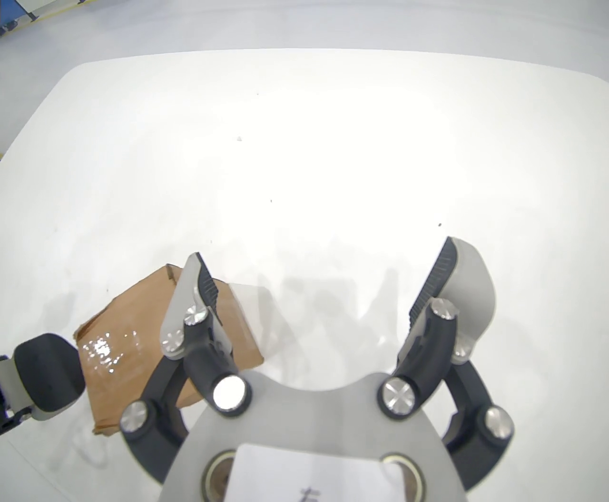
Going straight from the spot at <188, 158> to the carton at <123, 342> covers 24 centimetres.
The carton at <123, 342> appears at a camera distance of 13 centimetres.
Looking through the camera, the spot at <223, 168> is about 27 centimetres away.
